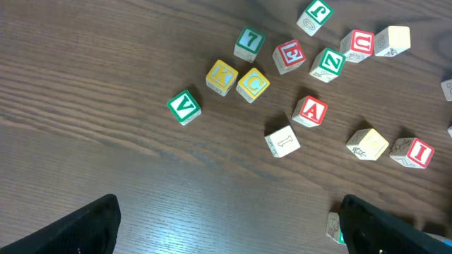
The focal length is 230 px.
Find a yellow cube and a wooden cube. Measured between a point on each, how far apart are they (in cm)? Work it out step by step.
Yellow cube: pixel (253, 84), depth ≈ 28.3 cm
Wooden cube: pixel (368, 144), depth ≈ 28.5 cm
Offset across the image ≈ 16.3 cm
Depth offset = 28.5 − 28.3 = 0.2 cm
Total distance = √(offset across the image² + depth offset²) = √(16.3² + 0.2²) = 16.3 cm
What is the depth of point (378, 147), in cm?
28.5
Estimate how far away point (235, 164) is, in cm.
30.1
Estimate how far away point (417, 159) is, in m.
0.29
